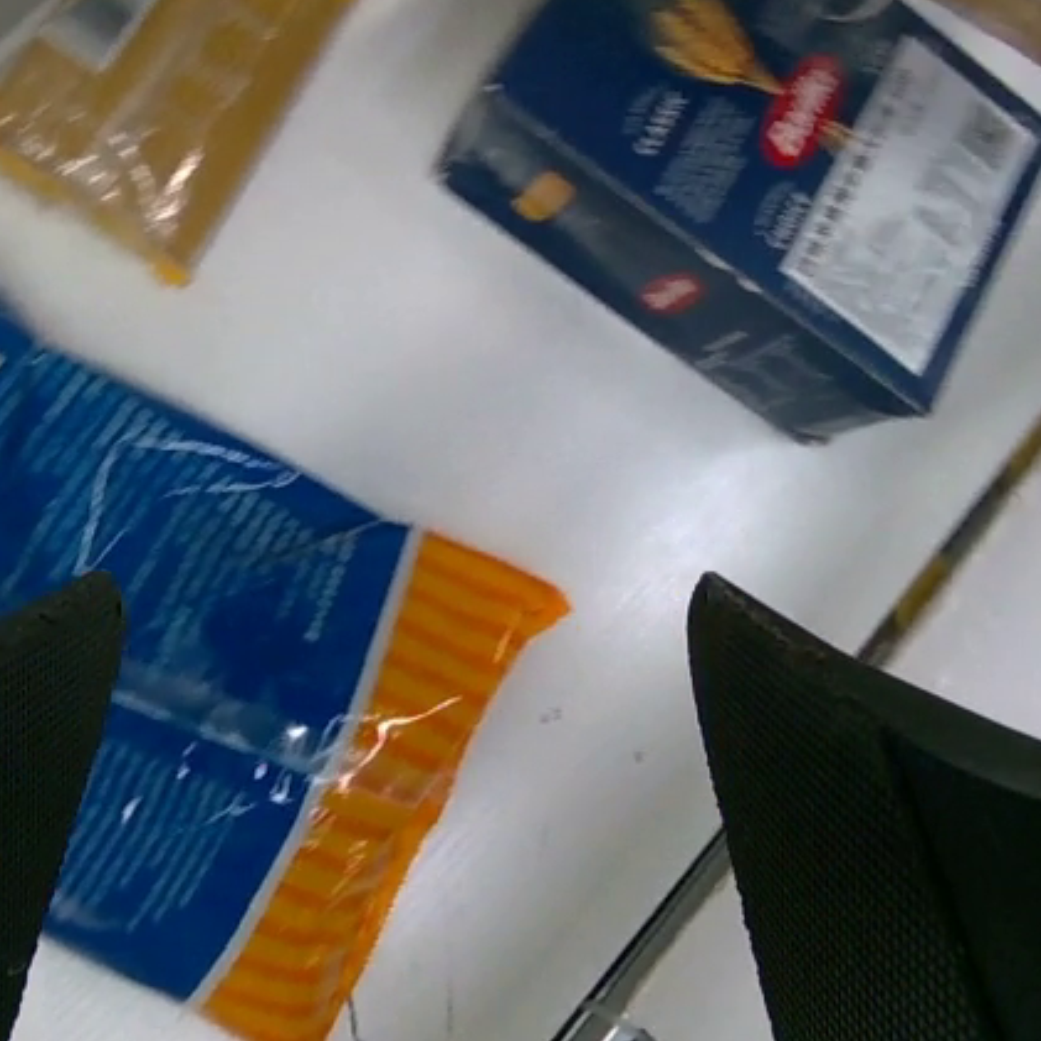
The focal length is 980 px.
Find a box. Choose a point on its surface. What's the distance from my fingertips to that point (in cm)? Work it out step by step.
Where the fingertips would meet: at (398, 590), depth ≈ 14.9 cm
Box: at (725, 132), depth ≈ 33.8 cm
Forward = object depth − fingertip depth = 33.8 − 14.9 = 18.9 cm
Right of the fingertips ≈ 10.7 cm
Down from the fingertips ≈ -13.9 cm
Total distance = √(forward² + right² + down²) = √(18.9² + 10.7² + (-13.9)²) = 25.8 cm
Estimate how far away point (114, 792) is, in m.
0.27
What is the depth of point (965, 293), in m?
0.36
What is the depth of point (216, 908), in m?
0.28
